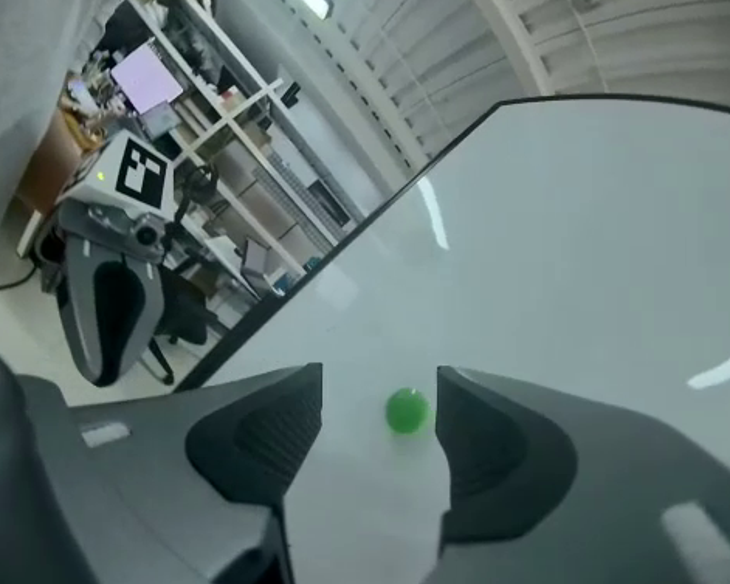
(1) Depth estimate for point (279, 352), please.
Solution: 27.0 cm
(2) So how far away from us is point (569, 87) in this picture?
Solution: 76.4 cm
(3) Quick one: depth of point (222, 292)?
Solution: 206.3 cm
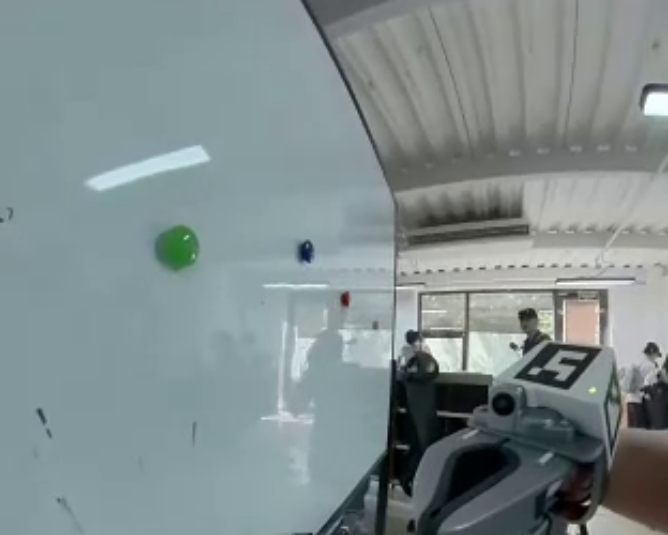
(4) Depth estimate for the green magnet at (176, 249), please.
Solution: 23.0 cm
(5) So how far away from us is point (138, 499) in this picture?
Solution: 15.7 cm
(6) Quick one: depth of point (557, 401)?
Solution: 18.4 cm
